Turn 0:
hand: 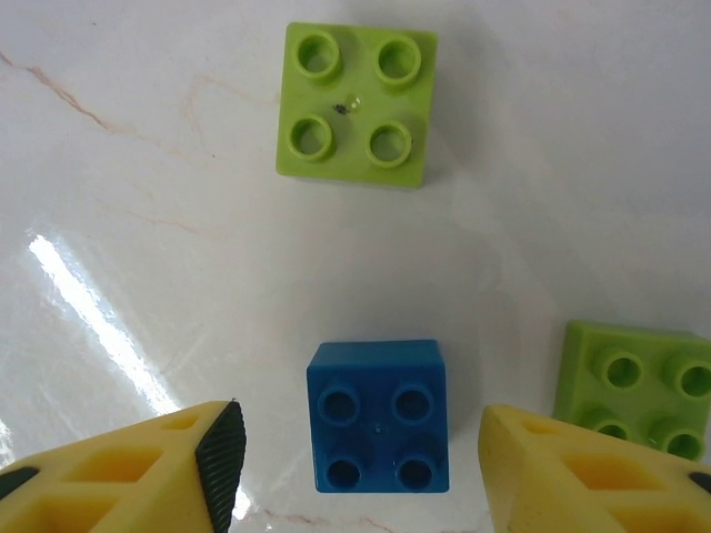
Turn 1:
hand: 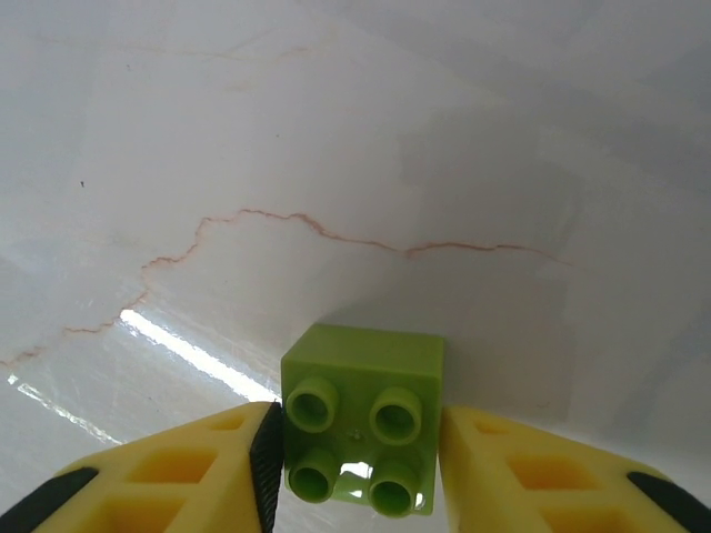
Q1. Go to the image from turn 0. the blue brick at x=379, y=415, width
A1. about 0.031 metres

